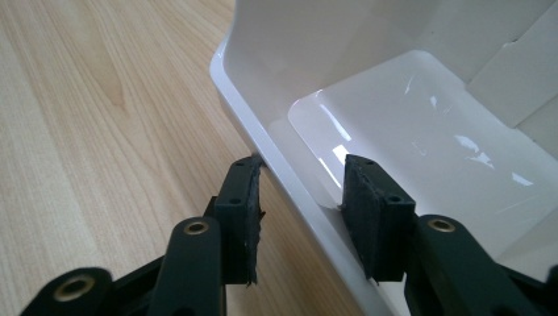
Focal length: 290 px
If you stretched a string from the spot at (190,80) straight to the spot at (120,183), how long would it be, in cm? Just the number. 7.6
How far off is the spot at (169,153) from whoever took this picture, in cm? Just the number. 15.4
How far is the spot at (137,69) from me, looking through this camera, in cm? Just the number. 18.3
